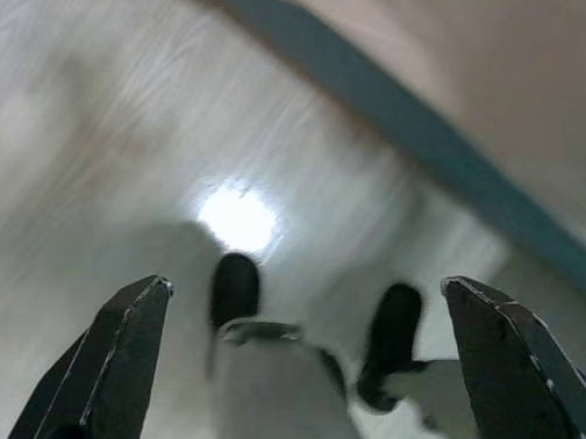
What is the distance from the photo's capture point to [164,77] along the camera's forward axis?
0.599 metres

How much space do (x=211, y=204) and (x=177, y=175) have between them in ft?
0.193

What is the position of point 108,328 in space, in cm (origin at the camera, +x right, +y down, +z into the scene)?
(-3.3, 1.9, 8.3)

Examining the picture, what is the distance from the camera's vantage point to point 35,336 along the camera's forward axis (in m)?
0.599

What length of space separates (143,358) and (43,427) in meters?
0.027

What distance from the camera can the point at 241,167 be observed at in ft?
2.057

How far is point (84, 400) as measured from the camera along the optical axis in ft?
0.224

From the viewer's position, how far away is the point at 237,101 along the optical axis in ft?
2.021

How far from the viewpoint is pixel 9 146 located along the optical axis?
57.5cm

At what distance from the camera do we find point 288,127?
0.633 meters

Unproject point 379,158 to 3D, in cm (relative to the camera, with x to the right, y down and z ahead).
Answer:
(11.9, -8.4, 65.7)

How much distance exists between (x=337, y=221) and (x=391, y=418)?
0.283m

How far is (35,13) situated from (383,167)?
489mm

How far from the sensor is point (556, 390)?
7.3cm

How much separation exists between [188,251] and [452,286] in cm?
54.2

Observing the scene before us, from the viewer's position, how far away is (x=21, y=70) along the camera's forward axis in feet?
1.865

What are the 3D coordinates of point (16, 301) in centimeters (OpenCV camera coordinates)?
(-35.3, 10.5, 59.1)

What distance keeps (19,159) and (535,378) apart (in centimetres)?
63.9
